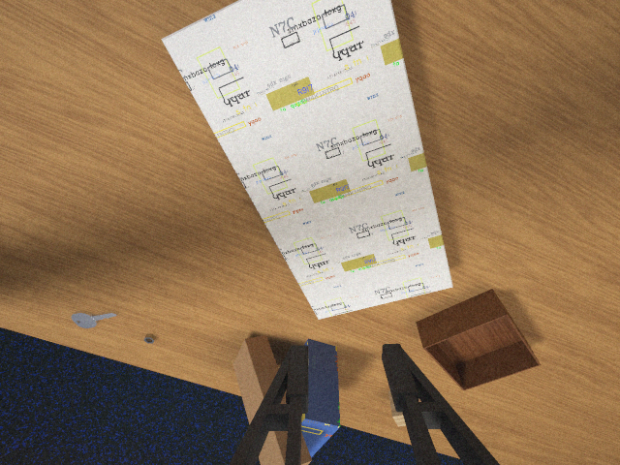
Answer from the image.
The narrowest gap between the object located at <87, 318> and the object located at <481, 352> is 29.3 centimeters.
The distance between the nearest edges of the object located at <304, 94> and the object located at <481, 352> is 5.2 centimeters.
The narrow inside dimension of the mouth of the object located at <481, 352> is 7.3 centimeters.
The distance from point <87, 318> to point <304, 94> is 31.0 centimeters.
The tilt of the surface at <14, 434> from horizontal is 90 deg.
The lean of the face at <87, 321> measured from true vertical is 89 deg.
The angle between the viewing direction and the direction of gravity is 35 deg.
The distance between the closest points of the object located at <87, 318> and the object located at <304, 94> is 19.5 centimeters.
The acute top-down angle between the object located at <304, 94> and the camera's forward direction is 24 deg.
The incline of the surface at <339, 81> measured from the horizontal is 0 deg.
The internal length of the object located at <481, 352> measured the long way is 8.3 centimeters.
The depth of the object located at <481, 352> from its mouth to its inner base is 2.8 centimeters.
